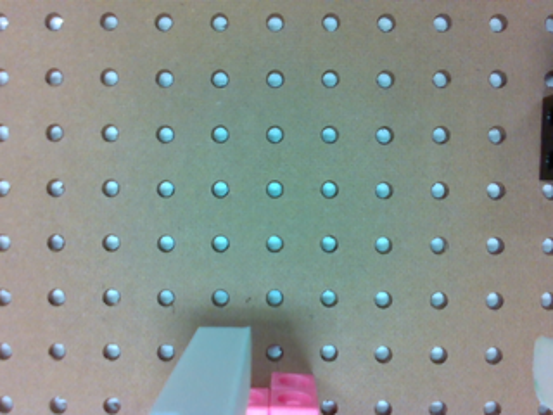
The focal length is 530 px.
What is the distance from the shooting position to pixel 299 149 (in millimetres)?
233

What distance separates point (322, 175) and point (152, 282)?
0.089m

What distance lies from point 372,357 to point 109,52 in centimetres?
17.6

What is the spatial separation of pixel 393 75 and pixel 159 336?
154 millimetres

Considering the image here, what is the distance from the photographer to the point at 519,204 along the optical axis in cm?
23.3

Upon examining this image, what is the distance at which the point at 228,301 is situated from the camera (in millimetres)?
235

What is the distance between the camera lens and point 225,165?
233 millimetres

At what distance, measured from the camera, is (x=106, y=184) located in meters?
0.234

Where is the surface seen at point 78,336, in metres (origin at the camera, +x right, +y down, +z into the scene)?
(-0.088, 0.057, 0.236)

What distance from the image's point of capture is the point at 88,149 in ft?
0.768

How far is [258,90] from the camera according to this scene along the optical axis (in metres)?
0.232

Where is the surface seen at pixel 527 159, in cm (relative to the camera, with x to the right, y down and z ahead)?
(10.9, -2.0, 23.3)

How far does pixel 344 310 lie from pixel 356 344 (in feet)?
0.053

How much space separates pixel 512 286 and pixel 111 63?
20.0 cm

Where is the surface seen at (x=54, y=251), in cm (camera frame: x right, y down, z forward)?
(-9.8, 2.0, 23.5)

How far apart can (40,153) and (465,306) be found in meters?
0.198

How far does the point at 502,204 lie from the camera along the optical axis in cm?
23.3

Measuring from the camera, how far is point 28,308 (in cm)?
23.6
